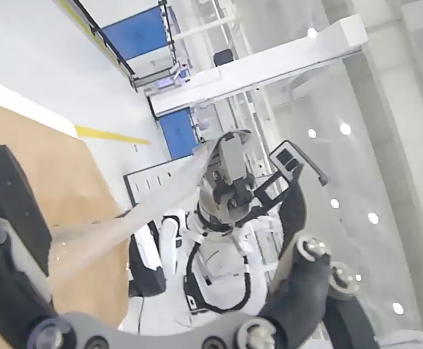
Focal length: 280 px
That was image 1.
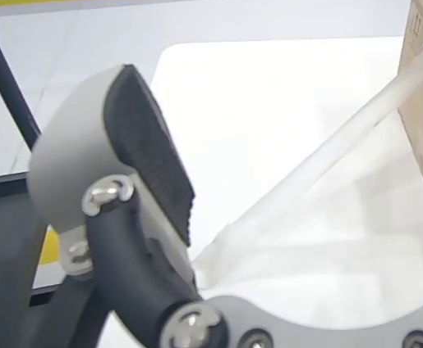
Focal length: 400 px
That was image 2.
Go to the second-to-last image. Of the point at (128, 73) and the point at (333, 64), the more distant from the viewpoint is the point at (333, 64).
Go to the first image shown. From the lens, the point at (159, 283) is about 2.2 m away.
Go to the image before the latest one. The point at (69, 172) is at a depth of 0.3 m.
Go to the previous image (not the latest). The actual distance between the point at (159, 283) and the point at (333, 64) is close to 5.8 m.
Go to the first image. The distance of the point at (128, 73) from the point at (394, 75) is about 4.8 m.
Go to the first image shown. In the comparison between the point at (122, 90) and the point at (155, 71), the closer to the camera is the point at (122, 90).
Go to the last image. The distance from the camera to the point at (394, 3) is 1.9 m.
